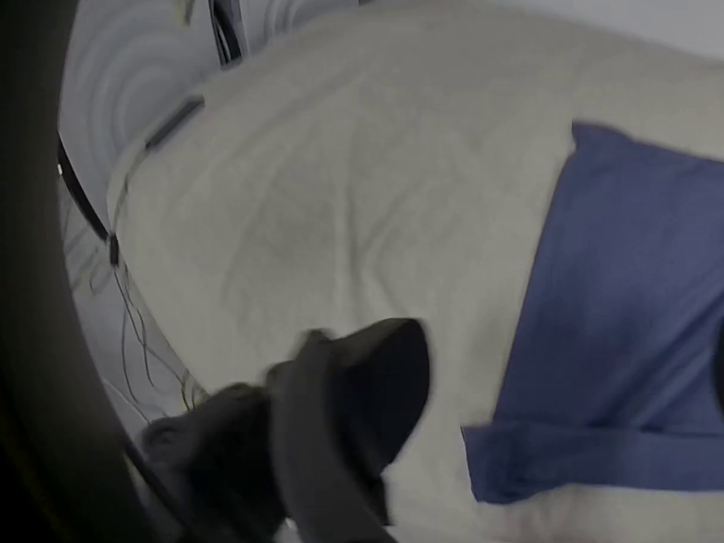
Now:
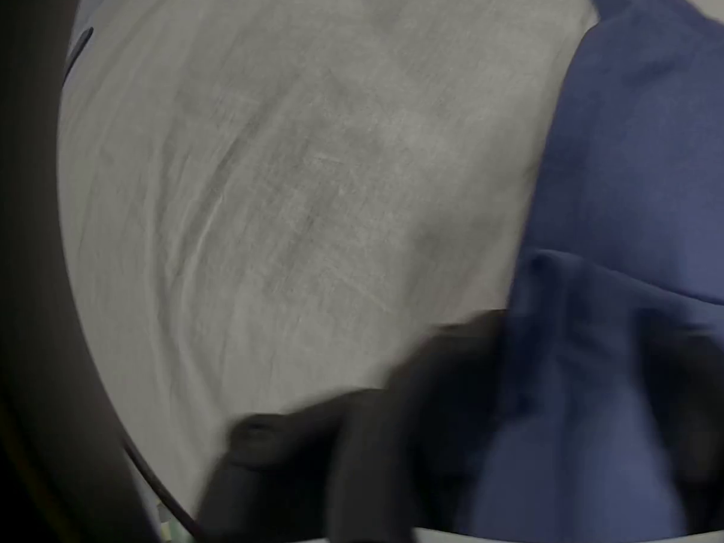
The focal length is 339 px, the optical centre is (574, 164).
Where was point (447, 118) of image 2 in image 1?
[511, 189]
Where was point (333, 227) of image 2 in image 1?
[464, 224]
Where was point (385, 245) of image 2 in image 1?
[488, 230]
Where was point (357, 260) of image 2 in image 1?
[476, 235]
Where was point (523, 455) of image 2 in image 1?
[543, 303]
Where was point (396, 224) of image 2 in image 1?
[493, 223]
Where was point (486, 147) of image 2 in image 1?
[528, 199]
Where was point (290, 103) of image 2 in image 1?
[434, 178]
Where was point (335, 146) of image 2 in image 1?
[462, 196]
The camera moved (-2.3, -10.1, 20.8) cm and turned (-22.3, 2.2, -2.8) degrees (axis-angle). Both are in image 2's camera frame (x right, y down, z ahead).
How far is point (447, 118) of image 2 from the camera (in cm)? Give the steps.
Match in image 1: (511, 189)
Lens distortion: small
Corrected for the turn = (511, 189) rotated by (22.3, -2.2, 2.8) degrees = (496, 49)
Disparity in y = 49 − 118 = -69 px
Pixels from centre = 49 − 164 = -115 px
Depth = (focal length × move down − pixels from centre × move ahead) / disparity = (339 × (-10.1) − (-115) × 20.8) / (-69) = (-3423.9 − (-2392)) / (-69) = -1031.9 / (-69) = 15.0 cm
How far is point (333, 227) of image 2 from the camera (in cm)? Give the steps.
Match in image 1: (464, 224)
Lens distortion: too large to triangulate
Depth by eye ≈ 12.0 cm
